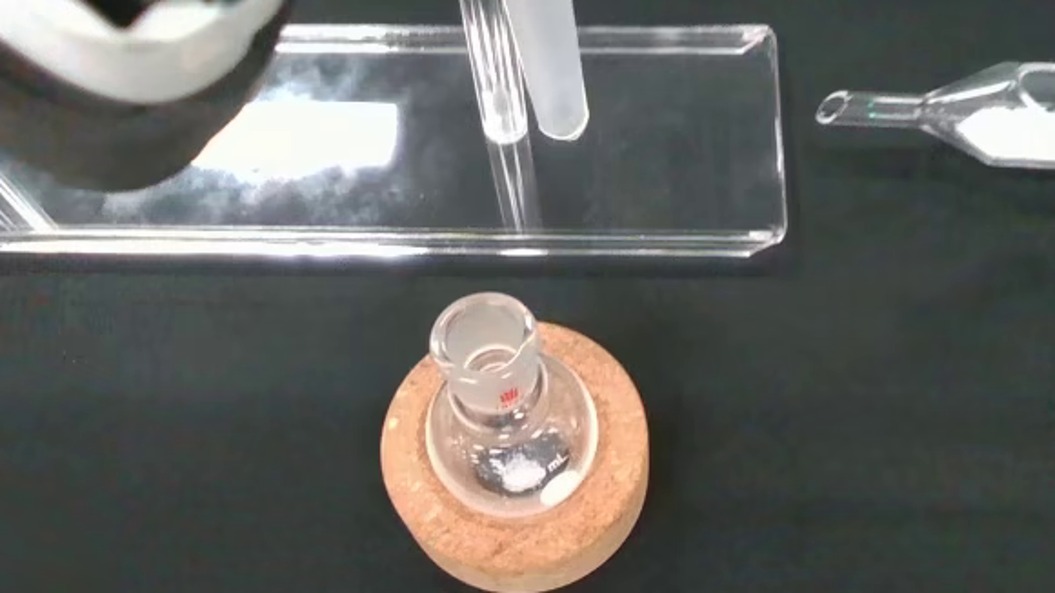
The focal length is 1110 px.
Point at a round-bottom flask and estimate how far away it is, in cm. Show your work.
Pixel: (512, 430)
Endpoints: (432, 402), (596, 410)
Size in the image = sqrt((596 - 432)**2 + (410 - 402)**2) = 164 px
Real size ~ 4.7 cm
Depth = focal length * real size / size in the image = 1110 * 4.7 / 164 = 31.8 cm
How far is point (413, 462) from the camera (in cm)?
31.9
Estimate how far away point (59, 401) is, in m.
0.366
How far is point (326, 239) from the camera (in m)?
0.389
